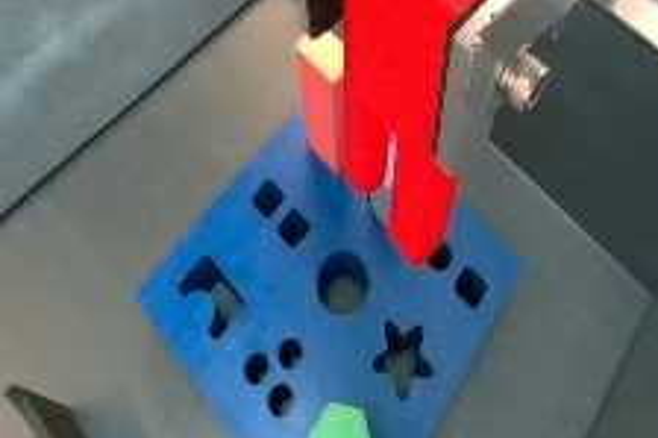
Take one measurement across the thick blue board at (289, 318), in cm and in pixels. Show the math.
Actual size ≈ 23.8 cm
Endpoints: (172, 253), (444, 404)
Size in pixels = √((444 - 172)² + (404 - 253)²) = 311 px
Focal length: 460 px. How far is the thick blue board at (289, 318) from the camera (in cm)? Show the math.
Depth = focal length × actual size / size in pixels = 460 × 23.8 / 311 = 35.2 cm
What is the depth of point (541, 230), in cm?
45.3
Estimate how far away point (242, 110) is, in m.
0.500
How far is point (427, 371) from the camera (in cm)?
36.5
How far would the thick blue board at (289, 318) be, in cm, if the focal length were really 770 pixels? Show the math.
Depth = focal length × actual size / size in pixels = 770 × 23.8 / 311 = 58.9 cm
